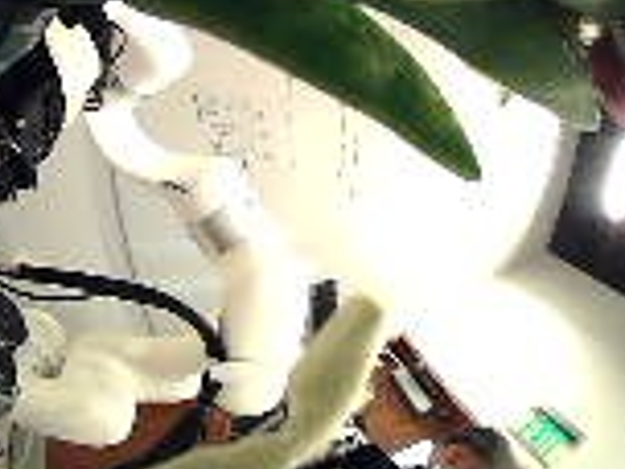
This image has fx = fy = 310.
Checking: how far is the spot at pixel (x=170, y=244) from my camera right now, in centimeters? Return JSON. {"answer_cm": 124.4}
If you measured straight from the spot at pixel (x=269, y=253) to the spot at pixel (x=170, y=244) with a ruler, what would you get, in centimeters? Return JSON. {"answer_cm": 106.0}
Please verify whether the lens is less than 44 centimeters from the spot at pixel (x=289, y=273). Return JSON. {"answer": true}
